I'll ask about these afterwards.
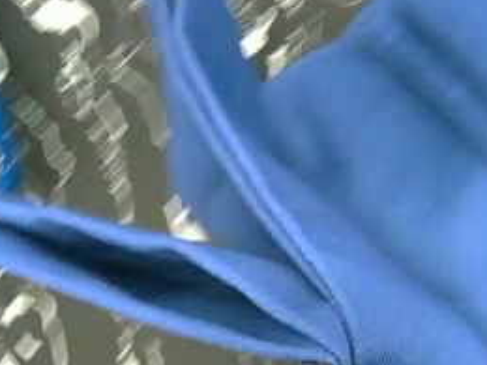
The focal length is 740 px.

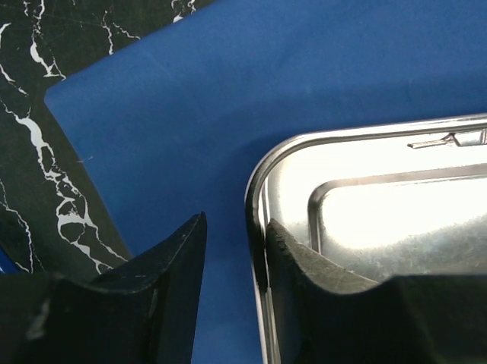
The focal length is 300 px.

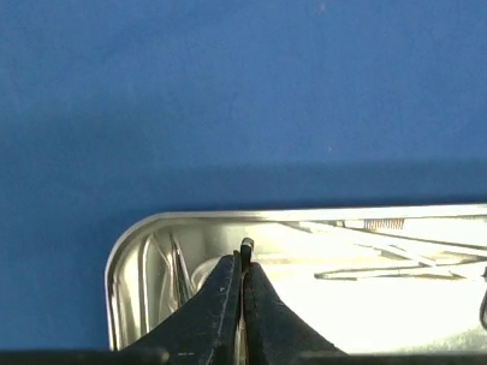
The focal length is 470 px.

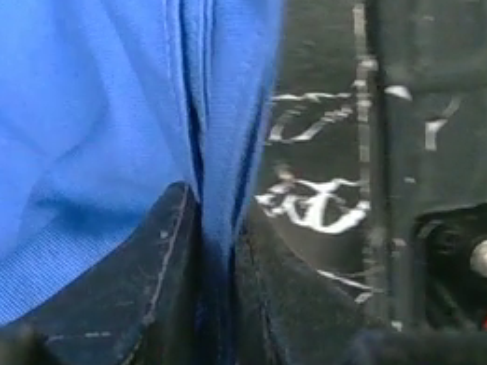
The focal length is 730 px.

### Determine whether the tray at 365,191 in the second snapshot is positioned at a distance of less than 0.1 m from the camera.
No.

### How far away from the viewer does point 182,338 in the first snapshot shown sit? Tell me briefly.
I'd say 0.361 m.

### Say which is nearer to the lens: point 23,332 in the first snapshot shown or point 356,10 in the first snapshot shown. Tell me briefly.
Point 356,10 in the first snapshot shown is the nearer one.

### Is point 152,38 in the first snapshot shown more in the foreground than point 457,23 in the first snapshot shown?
No.

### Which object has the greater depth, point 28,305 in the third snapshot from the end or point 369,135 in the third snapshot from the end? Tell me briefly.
That would be point 369,135 in the third snapshot from the end.

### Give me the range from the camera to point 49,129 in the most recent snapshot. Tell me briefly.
Maybe 0.262 m.

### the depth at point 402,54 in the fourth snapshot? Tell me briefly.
Point 402,54 in the fourth snapshot sits about 0.313 m away.

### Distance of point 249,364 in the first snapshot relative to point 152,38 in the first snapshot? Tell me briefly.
Approximately 0.163 m.

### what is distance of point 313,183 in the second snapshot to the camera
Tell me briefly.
The camera is 0.158 m from point 313,183 in the second snapshot.

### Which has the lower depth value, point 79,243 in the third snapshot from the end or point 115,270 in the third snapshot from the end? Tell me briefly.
That would be point 115,270 in the third snapshot from the end.

